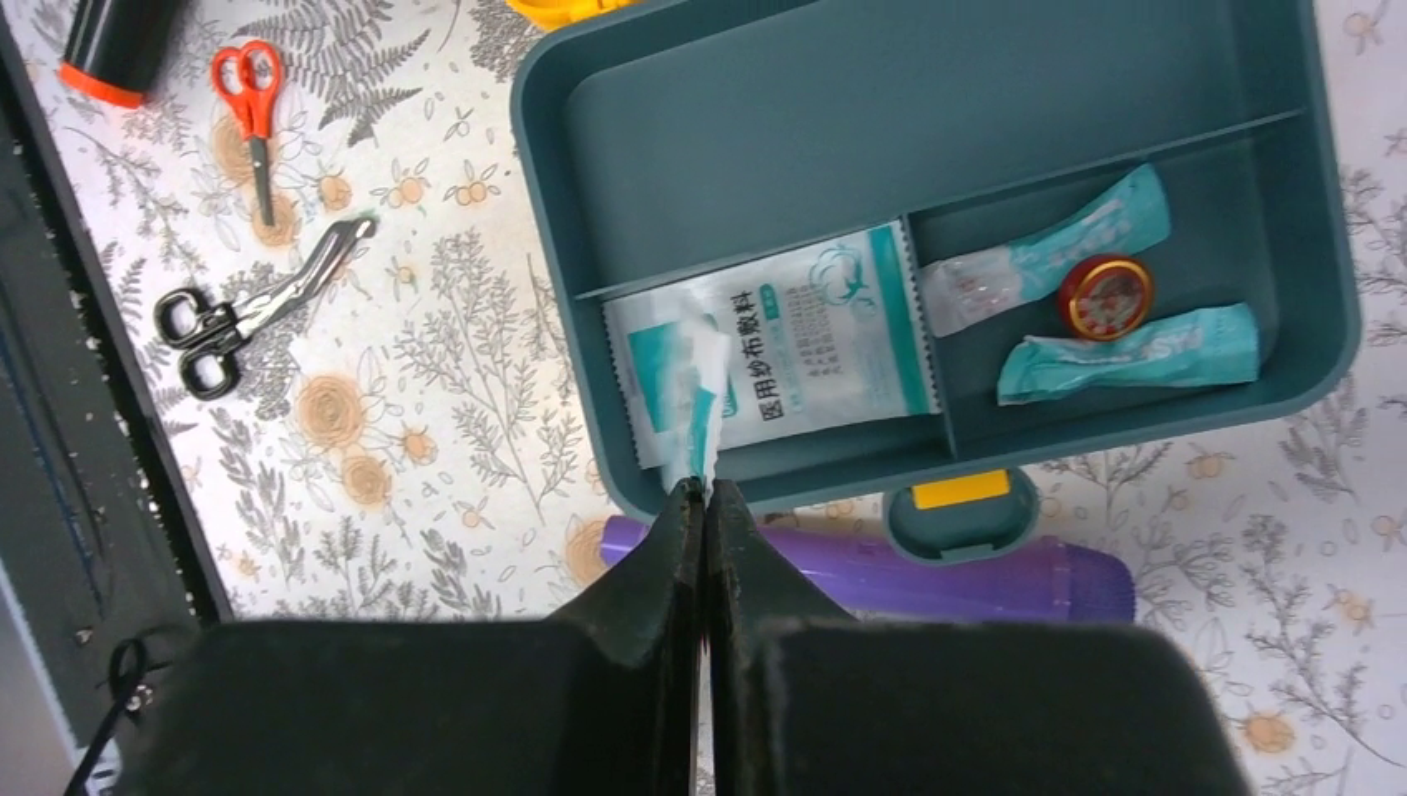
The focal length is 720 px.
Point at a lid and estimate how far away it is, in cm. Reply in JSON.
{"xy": [1105, 289], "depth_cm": 20.9}
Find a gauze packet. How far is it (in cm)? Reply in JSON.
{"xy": [813, 307], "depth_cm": 22.5}
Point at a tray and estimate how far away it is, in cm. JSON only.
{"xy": [745, 128], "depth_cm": 23.2}
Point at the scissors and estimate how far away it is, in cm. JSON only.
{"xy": [213, 335], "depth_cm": 39.2}
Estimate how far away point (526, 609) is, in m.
0.385
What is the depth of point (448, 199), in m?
0.362
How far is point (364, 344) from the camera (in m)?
0.381
